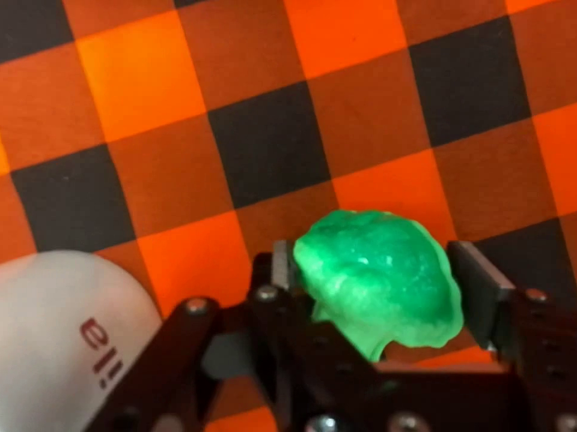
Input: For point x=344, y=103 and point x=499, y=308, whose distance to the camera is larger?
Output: point x=344, y=103
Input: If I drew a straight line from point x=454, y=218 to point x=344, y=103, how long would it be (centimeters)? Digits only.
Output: 6.2
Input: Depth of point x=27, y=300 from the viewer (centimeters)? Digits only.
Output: 12.3
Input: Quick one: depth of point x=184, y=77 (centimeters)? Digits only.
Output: 16.9
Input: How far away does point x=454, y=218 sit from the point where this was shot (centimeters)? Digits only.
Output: 17.4
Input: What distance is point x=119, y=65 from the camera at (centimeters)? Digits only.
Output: 16.9
